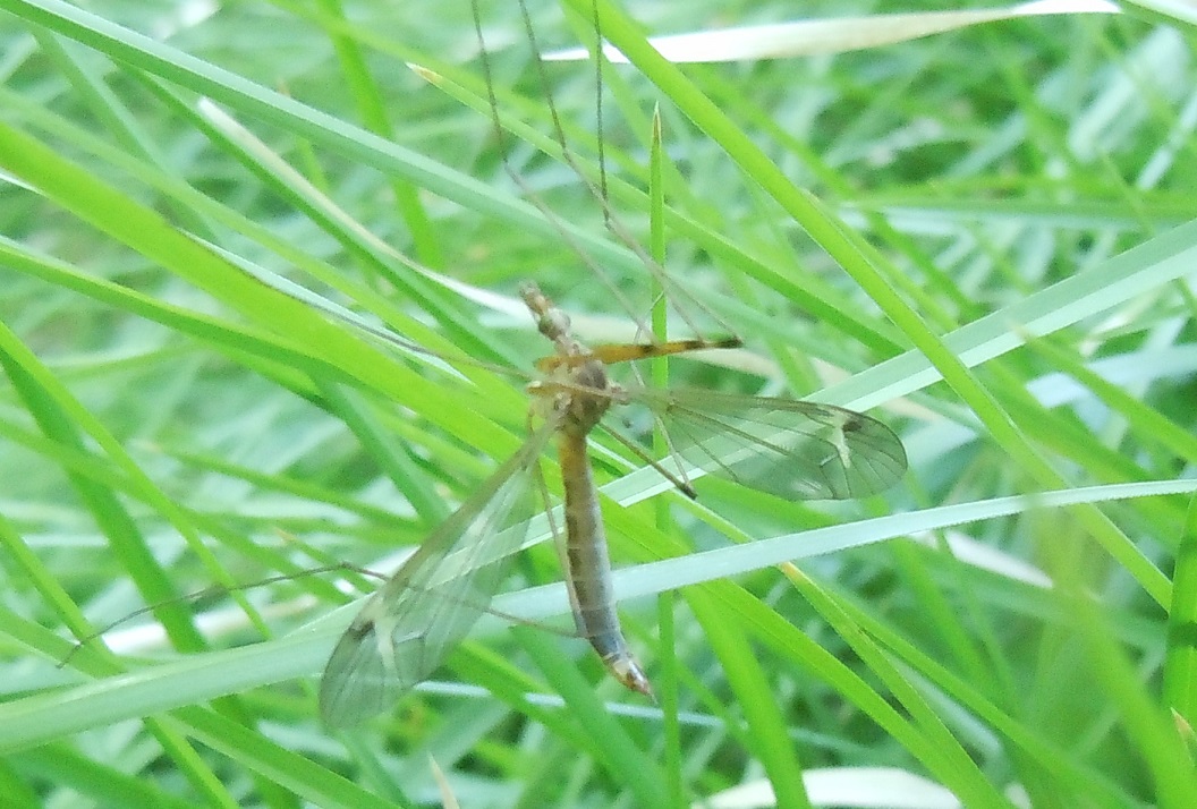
The crane fly near (x=507, y=509) is approximately 3 cm in width.
From the viewpoint of this photo, the crane fly near (x=507, y=509) is 7 cm away.
